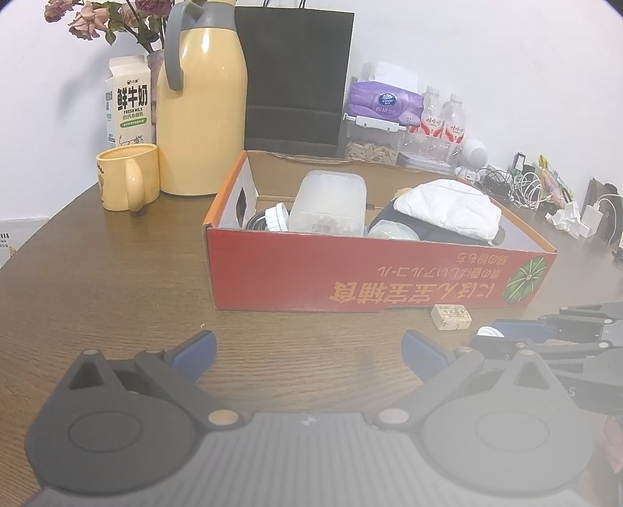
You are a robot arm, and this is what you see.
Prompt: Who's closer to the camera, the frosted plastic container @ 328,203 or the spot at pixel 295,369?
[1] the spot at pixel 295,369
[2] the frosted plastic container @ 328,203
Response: [1] the spot at pixel 295,369

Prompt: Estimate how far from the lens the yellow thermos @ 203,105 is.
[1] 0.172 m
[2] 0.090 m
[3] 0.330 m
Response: [3] 0.330 m

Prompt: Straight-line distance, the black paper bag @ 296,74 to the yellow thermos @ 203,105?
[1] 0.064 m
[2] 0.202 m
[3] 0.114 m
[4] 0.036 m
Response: [2] 0.202 m

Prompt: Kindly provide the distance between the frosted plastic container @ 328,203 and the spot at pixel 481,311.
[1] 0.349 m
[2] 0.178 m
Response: [2] 0.178 m

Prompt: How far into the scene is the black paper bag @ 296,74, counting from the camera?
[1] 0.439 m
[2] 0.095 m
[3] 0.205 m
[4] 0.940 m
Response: [1] 0.439 m

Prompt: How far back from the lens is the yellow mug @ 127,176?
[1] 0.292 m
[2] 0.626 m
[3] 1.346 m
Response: [1] 0.292 m

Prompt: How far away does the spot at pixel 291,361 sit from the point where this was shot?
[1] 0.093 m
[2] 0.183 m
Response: [2] 0.183 m

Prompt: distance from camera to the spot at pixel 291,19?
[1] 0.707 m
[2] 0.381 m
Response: [2] 0.381 m

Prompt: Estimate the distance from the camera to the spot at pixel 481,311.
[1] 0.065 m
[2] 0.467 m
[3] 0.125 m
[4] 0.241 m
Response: [4] 0.241 m

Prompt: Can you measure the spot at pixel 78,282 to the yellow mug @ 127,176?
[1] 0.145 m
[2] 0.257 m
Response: [1] 0.145 m

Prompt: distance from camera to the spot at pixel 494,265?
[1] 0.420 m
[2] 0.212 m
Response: [2] 0.212 m

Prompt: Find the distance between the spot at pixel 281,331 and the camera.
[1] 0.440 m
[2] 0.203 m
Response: [2] 0.203 m

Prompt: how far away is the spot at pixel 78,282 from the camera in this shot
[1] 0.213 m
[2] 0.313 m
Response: [1] 0.213 m

